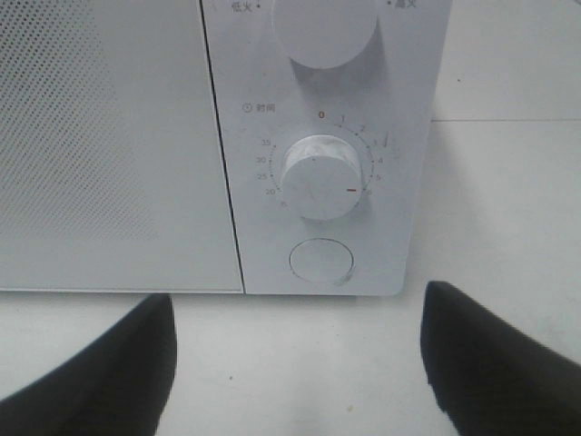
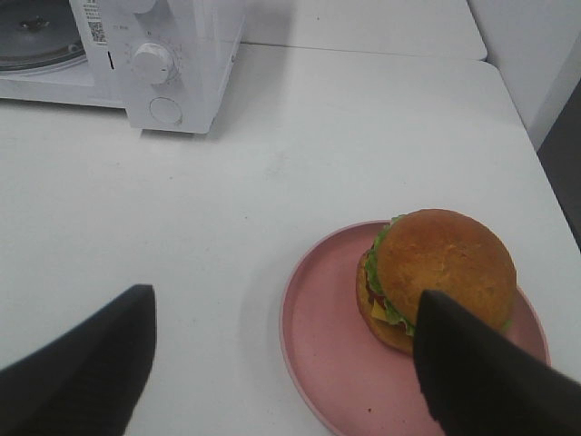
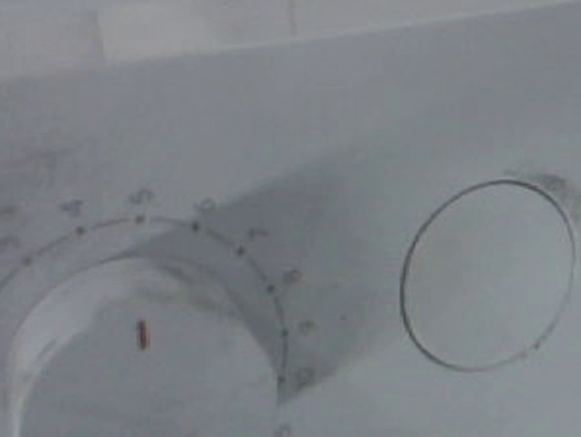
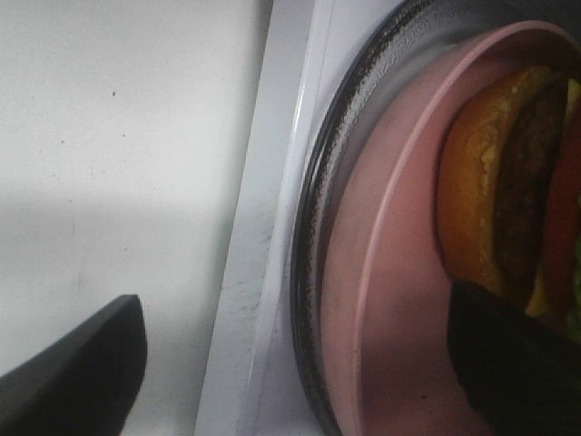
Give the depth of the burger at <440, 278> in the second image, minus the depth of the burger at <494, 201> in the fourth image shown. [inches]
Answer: 4.9 inches
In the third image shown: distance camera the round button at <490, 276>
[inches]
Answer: 6.7 inches
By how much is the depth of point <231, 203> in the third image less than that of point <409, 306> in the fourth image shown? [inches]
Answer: 2.1 inches
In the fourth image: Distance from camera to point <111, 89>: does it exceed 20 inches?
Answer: no
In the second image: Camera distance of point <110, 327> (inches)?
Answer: 3.5 inches
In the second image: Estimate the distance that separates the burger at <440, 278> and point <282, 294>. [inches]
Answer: 5.0 inches
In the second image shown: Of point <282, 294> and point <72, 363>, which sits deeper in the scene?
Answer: point <282, 294>
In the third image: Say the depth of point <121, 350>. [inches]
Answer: 5.3 inches
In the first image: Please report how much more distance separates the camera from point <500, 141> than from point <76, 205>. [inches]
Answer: 8.4 inches
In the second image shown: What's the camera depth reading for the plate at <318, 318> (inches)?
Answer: 14.9 inches
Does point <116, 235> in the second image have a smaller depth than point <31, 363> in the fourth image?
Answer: no
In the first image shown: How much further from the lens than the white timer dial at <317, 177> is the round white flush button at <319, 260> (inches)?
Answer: 2.1 inches
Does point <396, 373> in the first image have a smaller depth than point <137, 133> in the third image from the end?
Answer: yes
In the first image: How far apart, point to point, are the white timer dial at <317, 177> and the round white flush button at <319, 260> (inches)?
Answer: 2.7 inches
